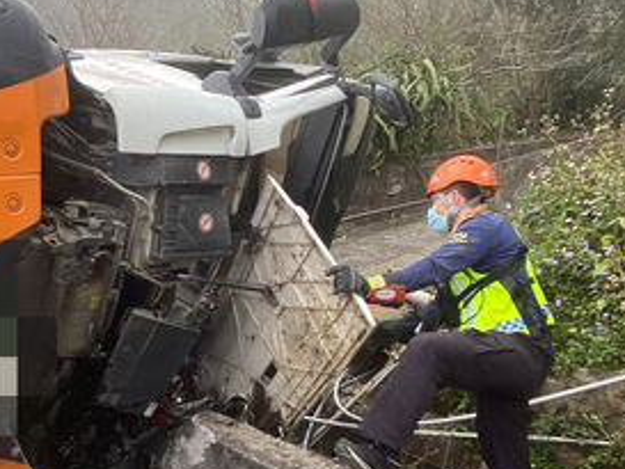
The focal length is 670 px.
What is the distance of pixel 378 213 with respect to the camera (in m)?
7.55

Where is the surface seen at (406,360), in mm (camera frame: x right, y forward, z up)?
(337, 2567, -478)

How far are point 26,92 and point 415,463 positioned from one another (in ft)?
8.31

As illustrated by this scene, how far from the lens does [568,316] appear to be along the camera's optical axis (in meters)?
3.87

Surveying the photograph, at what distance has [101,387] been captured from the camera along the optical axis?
2.33 m

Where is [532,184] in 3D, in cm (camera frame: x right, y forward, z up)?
(171, 590, 37)

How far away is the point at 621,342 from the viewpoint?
141 inches

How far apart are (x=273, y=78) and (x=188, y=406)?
1535 millimetres

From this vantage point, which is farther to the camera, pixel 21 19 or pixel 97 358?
pixel 97 358

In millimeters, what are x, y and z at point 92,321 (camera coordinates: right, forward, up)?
(-786, 2286, -308)

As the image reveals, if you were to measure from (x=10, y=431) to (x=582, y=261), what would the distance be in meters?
3.37

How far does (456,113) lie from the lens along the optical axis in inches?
327

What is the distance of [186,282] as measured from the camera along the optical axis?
96.6 inches

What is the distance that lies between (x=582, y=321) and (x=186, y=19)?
31.5 ft

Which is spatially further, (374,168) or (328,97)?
(374,168)

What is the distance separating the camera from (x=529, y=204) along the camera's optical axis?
5402 mm

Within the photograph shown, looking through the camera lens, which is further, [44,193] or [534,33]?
[534,33]

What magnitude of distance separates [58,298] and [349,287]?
99 centimetres

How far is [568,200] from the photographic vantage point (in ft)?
16.0

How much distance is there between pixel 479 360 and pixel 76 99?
1.71 metres

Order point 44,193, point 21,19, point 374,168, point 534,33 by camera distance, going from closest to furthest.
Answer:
1. point 21,19
2. point 44,193
3. point 374,168
4. point 534,33

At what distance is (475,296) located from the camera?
2.72m

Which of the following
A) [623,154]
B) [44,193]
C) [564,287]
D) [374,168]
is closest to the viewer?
[44,193]
